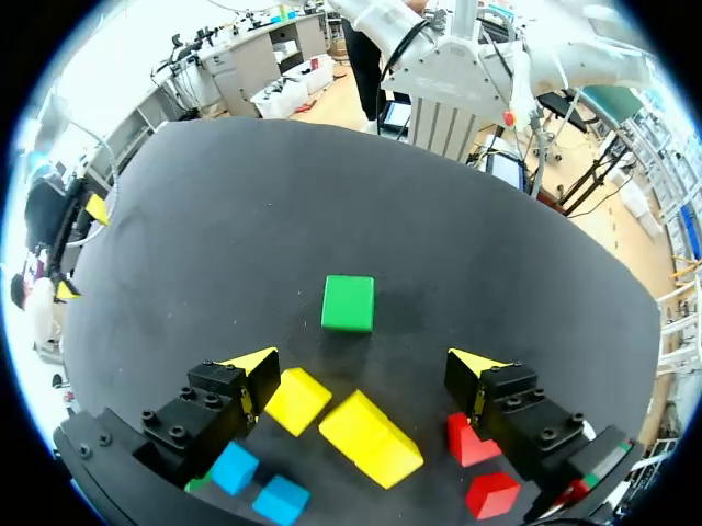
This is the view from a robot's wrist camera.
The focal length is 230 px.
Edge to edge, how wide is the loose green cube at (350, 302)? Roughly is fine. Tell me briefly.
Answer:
About 3 cm across.
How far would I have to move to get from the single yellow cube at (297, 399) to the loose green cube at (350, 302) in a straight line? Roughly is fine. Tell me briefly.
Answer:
I'd say 7 cm.
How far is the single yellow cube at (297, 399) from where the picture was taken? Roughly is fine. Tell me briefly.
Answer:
Around 12 cm.
